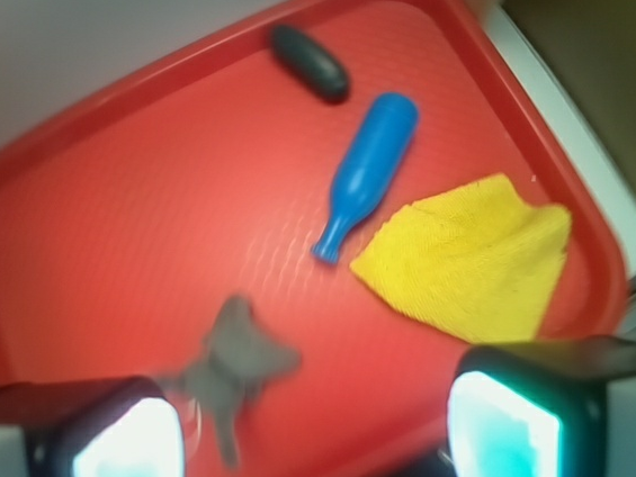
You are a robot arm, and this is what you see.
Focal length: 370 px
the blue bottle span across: 3.3 centimeters
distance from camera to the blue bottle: 22.8 centimeters
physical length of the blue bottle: 11.8 centimeters
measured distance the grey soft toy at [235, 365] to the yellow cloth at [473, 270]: 14.5 centimeters
